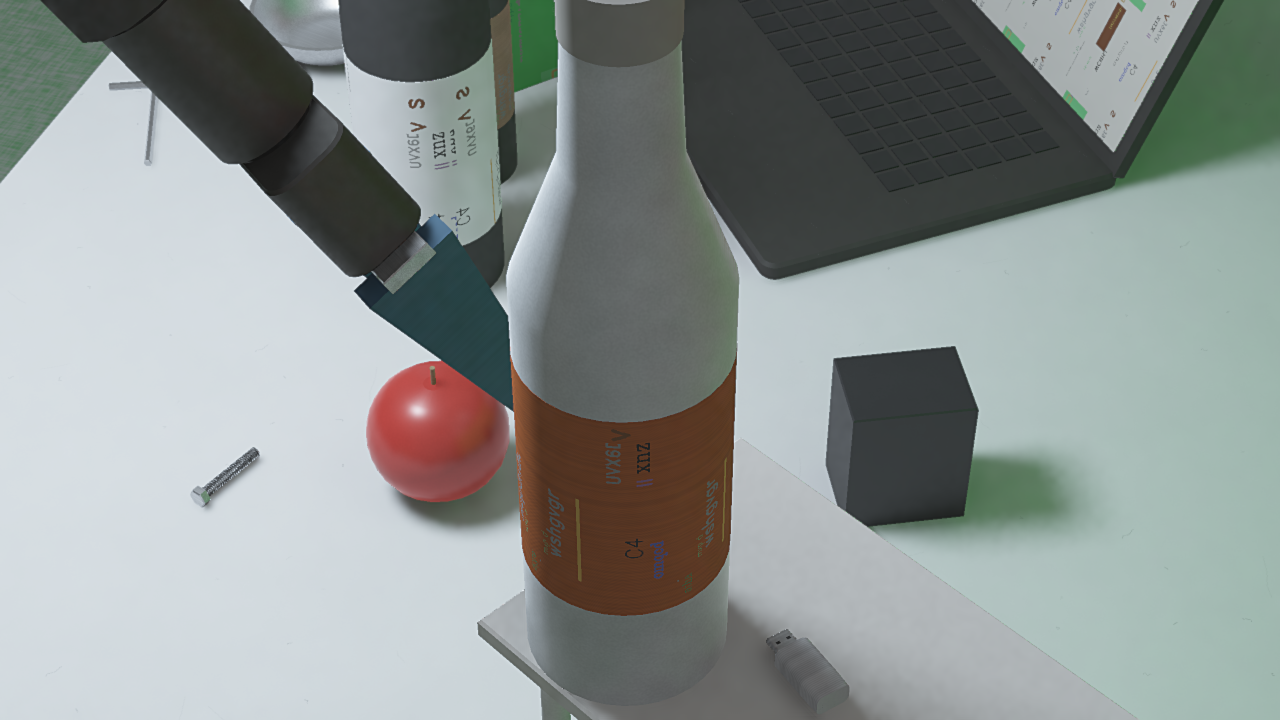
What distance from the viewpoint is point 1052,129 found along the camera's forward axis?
129.2 centimetres

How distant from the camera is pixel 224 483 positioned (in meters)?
1.093

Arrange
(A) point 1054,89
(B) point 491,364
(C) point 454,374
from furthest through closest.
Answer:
(A) point 1054,89
(C) point 454,374
(B) point 491,364

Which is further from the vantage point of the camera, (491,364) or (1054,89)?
(1054,89)

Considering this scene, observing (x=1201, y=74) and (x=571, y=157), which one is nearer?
(x=571, y=157)

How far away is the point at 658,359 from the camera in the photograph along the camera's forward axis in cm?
54.4

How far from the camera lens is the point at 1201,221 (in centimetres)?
124.8

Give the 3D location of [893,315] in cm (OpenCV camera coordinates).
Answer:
(13.8, -2.4, 119.0)

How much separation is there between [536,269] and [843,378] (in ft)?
1.692

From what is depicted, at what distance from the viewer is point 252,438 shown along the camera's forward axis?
112.2 centimetres

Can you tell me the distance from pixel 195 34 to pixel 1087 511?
55.2 centimetres

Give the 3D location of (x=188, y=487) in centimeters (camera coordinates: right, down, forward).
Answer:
(-22.6, 6.4, 109.7)

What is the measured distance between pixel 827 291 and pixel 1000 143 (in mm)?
159

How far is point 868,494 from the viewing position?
105.8cm

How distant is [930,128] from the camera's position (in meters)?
1.292

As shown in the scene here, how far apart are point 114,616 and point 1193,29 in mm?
656

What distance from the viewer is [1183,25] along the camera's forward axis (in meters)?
1.217
